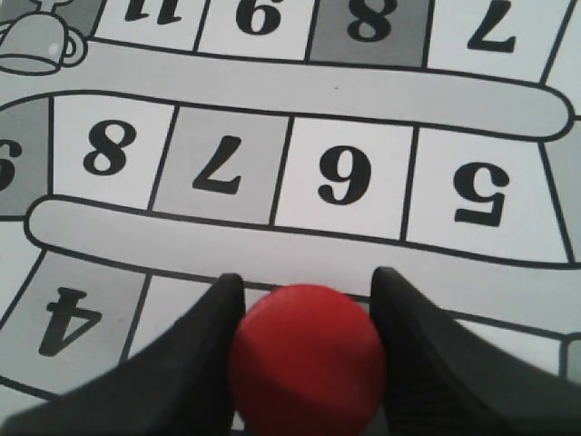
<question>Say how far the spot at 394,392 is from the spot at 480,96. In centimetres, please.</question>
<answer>Approx. 11.8 cm.</answer>
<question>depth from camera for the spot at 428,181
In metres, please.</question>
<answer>Approx. 0.161 m.</answer>
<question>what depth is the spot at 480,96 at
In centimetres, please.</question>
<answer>Approx. 16.9 cm.</answer>
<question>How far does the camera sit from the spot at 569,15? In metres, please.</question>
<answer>Approx. 0.174 m.</answer>
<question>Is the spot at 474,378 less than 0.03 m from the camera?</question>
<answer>No.</answer>
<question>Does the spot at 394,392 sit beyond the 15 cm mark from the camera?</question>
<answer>No.</answer>
